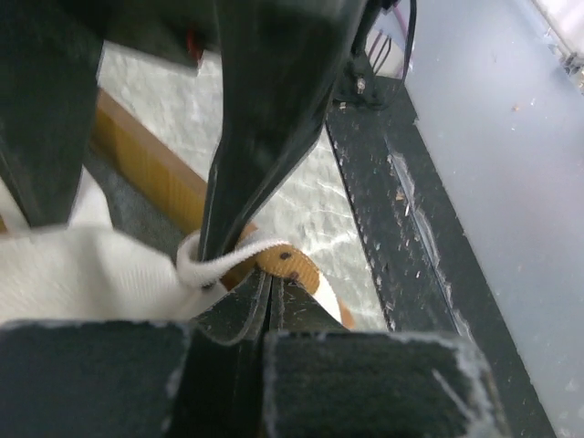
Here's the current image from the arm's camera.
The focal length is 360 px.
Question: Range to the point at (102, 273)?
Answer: 13 cm

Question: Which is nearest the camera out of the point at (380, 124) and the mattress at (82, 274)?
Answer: the mattress at (82, 274)

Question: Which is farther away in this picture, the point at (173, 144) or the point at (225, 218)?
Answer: the point at (173, 144)

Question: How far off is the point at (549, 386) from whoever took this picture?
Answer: 31 cm

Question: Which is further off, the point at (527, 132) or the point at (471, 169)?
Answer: the point at (527, 132)

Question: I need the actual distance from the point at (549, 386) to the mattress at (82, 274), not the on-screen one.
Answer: 37 cm

